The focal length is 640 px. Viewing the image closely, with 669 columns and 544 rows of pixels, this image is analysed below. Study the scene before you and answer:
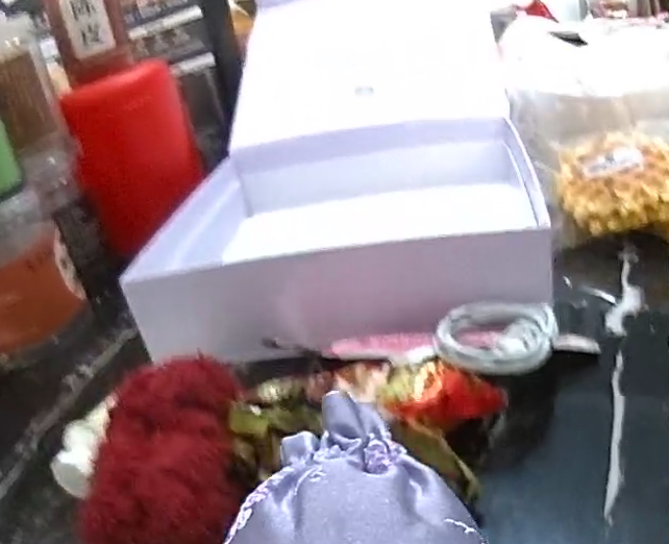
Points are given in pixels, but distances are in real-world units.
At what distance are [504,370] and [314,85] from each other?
37.2 centimetres

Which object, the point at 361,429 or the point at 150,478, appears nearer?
the point at 361,429

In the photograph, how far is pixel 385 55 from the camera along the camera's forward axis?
1.778 feet

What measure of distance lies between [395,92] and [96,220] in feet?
0.834

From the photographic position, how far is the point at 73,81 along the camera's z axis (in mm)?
477

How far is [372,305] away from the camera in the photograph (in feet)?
1.036

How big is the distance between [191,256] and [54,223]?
101 millimetres

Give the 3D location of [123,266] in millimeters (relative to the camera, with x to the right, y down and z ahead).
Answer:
(-173, -11, 514)

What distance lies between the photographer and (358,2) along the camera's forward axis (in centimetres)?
60.1

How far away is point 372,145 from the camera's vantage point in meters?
0.501

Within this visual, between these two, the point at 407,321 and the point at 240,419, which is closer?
the point at 240,419

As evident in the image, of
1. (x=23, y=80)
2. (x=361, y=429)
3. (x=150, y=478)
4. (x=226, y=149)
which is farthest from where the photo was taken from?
(x=226, y=149)

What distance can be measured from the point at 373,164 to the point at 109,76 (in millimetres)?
219

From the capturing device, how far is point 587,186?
0.385 m

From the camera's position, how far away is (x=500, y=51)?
2.158 feet

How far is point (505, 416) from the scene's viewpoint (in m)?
0.261

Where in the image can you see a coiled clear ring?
(496, 335)

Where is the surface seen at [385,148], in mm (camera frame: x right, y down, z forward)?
(38, -99, 501)
